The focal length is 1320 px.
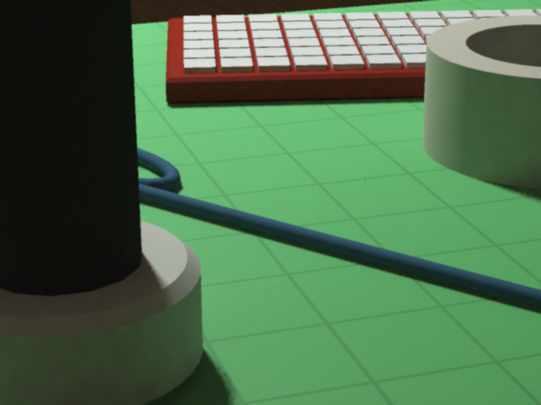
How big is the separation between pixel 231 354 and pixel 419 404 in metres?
0.065

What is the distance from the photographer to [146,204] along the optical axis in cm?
54.2

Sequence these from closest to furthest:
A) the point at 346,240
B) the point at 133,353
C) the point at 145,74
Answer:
the point at 133,353 → the point at 346,240 → the point at 145,74

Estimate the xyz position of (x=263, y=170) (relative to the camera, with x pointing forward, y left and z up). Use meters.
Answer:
(0.579, 0.003, 0.014)

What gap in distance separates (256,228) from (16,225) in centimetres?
15.2

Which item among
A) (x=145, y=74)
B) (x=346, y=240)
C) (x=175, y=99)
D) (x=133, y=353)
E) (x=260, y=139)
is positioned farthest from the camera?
(x=145, y=74)

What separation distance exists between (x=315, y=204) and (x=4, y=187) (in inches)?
7.64

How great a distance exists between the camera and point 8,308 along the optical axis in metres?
0.374

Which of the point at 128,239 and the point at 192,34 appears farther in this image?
the point at 192,34

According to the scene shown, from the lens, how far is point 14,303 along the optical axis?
37.7 cm

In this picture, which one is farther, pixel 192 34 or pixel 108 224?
pixel 192 34

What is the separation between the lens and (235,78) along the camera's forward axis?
66.7 cm

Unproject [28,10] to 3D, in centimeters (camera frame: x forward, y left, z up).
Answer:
(35.0, 6.4, 5.1)

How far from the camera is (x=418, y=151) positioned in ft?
1.974

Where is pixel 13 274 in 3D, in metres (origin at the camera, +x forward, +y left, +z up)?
(0.380, 0.074, -0.021)

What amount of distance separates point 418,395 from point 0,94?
0.496 feet

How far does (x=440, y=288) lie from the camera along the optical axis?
466 mm

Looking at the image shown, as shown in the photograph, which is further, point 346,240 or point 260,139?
point 260,139

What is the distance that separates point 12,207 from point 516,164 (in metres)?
0.255

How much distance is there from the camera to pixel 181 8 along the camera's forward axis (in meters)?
4.685

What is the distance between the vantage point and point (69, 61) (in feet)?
1.173

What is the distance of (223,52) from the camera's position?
0.698 meters

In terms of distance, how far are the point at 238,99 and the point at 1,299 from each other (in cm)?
30.8
